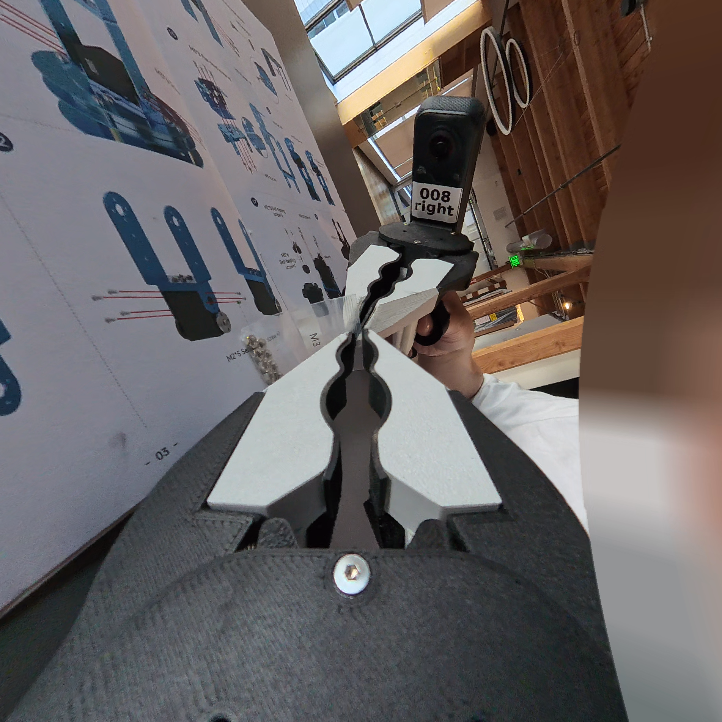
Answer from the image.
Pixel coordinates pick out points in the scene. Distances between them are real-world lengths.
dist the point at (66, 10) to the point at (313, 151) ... 25 centimetres
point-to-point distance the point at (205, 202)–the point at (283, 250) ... 6 centimetres
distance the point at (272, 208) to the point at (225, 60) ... 11 centimetres
